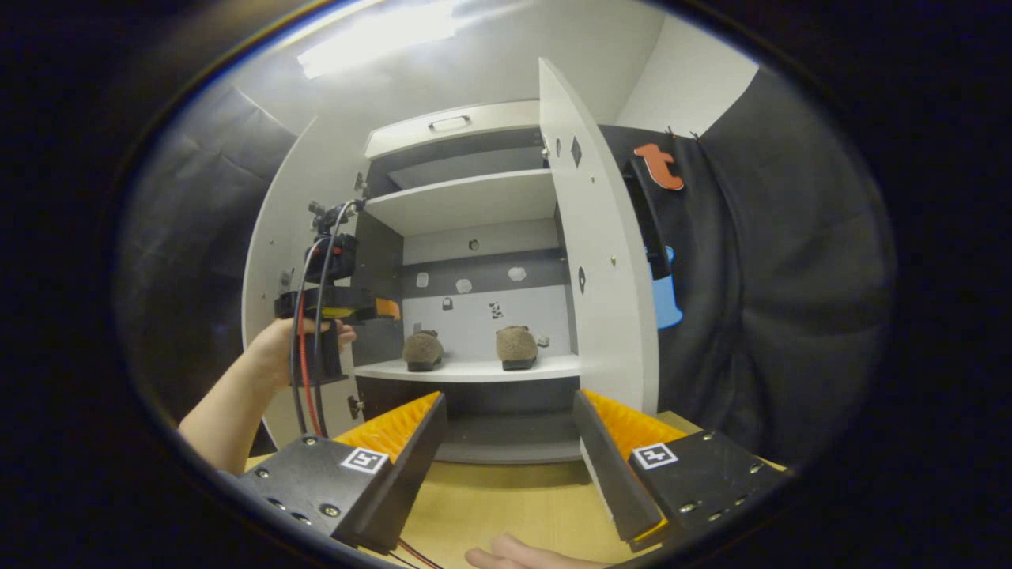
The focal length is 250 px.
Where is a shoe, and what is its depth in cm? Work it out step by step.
Position in the image: (515, 338)
Opposite edges: (496, 349), (536, 346)
Span in pixels = sqrt((536 - 496)**2 + (349 - 346)**2) = 40 px
True span ~ 7.6 cm
Distance = focal length * true span / span in pixels = 250 * 7.6 / 40 = 47.5 cm
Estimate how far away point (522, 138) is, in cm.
56.4
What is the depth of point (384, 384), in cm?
56.4
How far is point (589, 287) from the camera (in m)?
0.31
